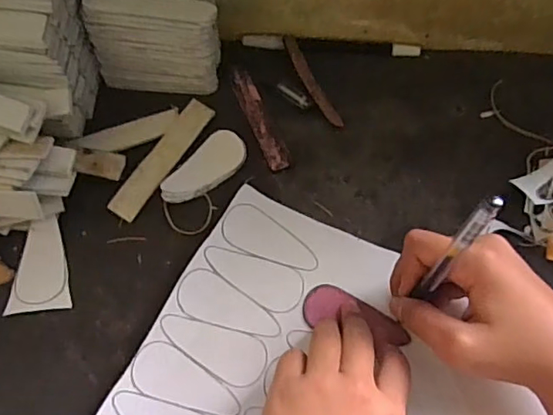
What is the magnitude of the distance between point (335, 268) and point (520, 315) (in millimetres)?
126

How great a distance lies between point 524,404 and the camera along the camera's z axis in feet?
1.074

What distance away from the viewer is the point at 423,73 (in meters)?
0.436

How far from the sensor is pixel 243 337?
13.74 inches

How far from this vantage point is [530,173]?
15.26 inches

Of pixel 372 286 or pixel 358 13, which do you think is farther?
pixel 358 13

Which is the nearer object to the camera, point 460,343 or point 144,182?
point 460,343

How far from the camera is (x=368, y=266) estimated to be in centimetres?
36.8

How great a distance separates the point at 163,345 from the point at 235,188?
4.72 inches

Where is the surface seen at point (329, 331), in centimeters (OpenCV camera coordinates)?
(3.2, 7.3, 31.5)

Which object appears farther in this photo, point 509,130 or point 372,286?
point 509,130

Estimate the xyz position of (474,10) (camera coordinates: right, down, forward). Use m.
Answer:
(0.154, -0.153, 0.411)

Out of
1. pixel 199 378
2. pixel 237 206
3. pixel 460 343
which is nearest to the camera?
pixel 460 343

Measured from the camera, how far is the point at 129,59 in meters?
0.401

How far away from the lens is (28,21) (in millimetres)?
341

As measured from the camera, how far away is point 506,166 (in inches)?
15.49

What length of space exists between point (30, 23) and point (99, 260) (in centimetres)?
16.1

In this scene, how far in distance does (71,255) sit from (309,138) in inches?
7.67

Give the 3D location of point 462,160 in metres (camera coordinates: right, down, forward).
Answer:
(0.141, -0.035, 0.402)

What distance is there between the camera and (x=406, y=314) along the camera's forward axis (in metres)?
0.314

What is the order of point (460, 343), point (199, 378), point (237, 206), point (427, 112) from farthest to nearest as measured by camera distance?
1. point (427, 112)
2. point (237, 206)
3. point (199, 378)
4. point (460, 343)

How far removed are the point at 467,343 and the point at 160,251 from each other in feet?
0.692

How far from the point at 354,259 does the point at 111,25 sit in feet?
0.779
